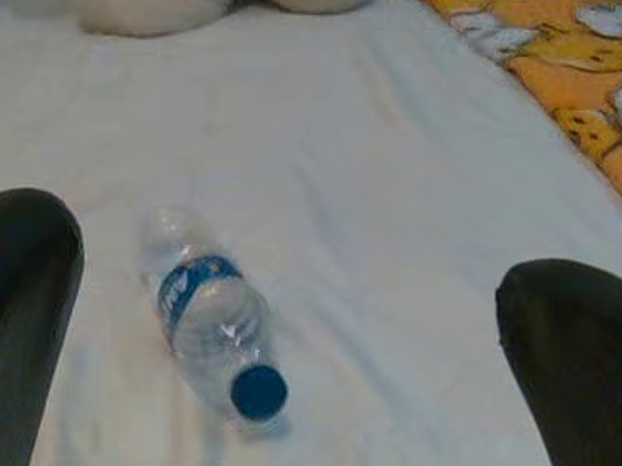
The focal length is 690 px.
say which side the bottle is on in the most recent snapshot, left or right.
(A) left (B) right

A

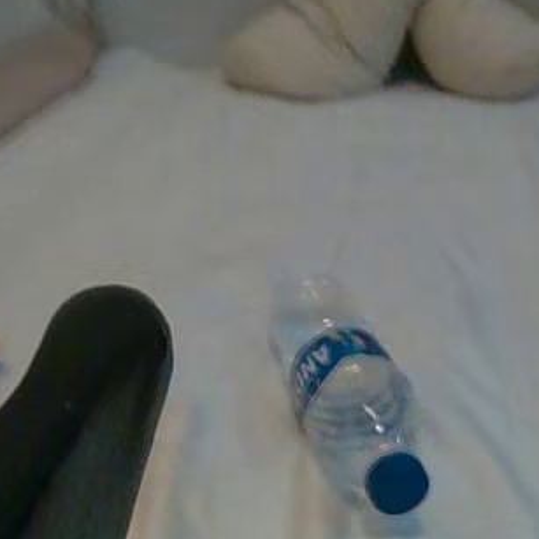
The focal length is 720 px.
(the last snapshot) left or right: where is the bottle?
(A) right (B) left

A

